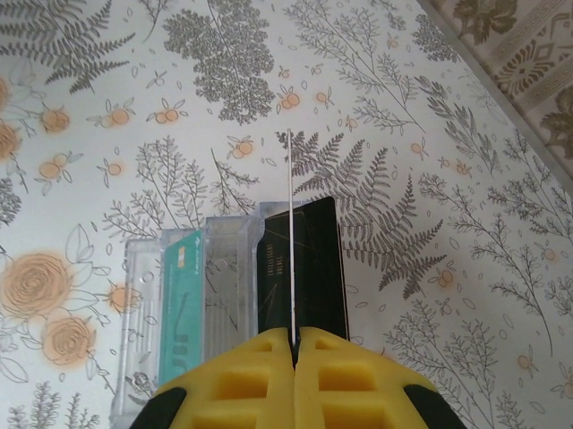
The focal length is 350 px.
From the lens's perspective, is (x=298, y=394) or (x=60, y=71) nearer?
(x=298, y=394)

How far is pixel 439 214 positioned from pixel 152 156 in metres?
0.22

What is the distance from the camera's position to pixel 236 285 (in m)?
0.17

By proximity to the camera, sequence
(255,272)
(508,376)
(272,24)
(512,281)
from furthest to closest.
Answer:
(272,24) > (512,281) > (508,376) > (255,272)

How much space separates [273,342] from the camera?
3.23 inches

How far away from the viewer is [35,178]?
0.773 feet

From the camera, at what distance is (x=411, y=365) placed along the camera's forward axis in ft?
0.77

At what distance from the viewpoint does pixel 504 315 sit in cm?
25.7

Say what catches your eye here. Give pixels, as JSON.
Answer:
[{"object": "thin card", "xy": [291, 233]}]

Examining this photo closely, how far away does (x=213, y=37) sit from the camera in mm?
292

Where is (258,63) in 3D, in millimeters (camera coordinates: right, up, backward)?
(-26, 127, -291)

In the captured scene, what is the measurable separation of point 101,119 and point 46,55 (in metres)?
0.07

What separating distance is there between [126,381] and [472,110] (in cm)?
34.1

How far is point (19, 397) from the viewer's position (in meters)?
0.20

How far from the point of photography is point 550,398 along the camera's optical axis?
0.799 feet

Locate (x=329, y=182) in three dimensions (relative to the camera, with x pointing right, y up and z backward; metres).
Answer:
(0.030, 0.024, -0.268)

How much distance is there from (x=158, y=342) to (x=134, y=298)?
3.2 cm

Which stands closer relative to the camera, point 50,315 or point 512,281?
point 50,315
